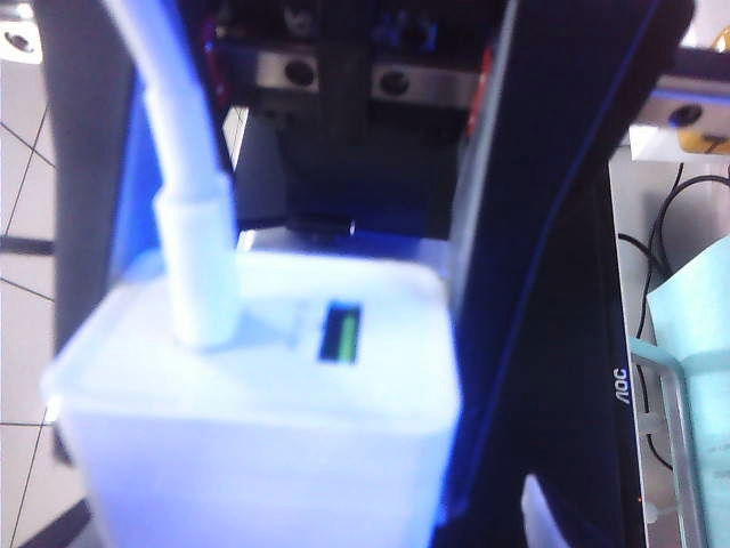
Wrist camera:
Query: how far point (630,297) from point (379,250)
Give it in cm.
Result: 46.9 cm
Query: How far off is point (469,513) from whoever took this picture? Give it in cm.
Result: 33.3 cm
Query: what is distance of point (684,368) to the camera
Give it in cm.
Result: 43.6 cm
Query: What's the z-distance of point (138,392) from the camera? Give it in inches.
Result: 2.4 in
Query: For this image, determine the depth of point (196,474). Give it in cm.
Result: 6.5 cm
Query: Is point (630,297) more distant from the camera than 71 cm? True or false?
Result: False
